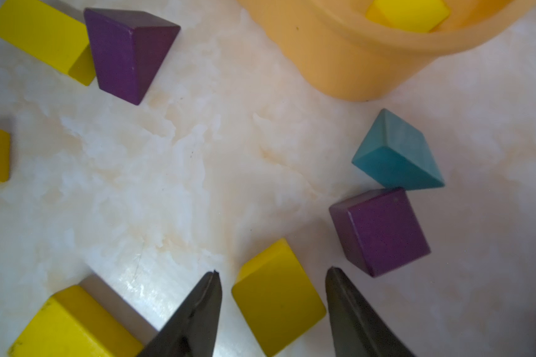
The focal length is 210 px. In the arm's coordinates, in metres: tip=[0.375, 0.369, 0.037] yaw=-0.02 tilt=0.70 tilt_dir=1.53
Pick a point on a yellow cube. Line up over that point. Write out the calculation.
Yellow cube: pixel (277, 294)
Going straight down, the gripper lands at: (274, 282)
Gap right in the image ≈ 0.001 m
Gap up in the image ≈ -0.003 m
Image right, in the arm's axes = (cos(yaw), sin(yaw)) = (cos(-0.02), sin(-0.02)) = (1.000, -0.020)
Image up, in the arm's axes = (-sin(yaw), cos(yaw)) = (0.020, 1.000)
Move = gap right × image right + gap up × image up = 0.001 × (1.000, -0.020) + (-0.003) × (0.020, 1.000) = (0.001, -0.003) m
New position = tip + move = (0.375, 0.369) + (0.001, -0.003) = (0.376, 0.366) m
Length of the move = √(0.001² + (-0.003)²) = 0.003 m
Lined up before moving (within 0.02 m)? 0.003 < 0.02, so yes
